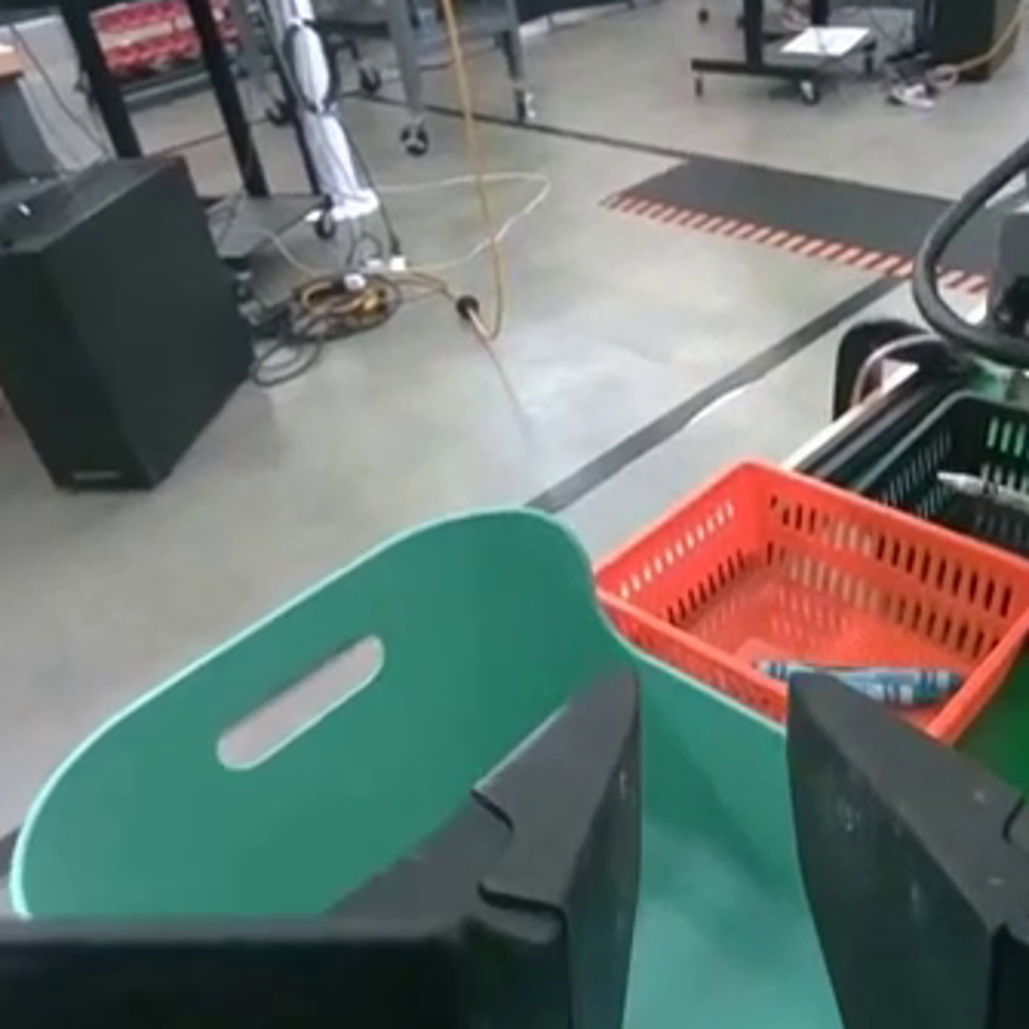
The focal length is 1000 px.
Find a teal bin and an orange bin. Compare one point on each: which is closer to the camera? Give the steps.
Teal bin: at (299, 760), depth ≈ 31.5 cm
Orange bin: at (818, 594), depth ≈ 45.7 cm
Comparison: 31.5 < 45.7
Closer to the camera: teal bin
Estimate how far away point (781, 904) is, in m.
0.335
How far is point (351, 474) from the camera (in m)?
2.227
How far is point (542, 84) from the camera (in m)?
4.745
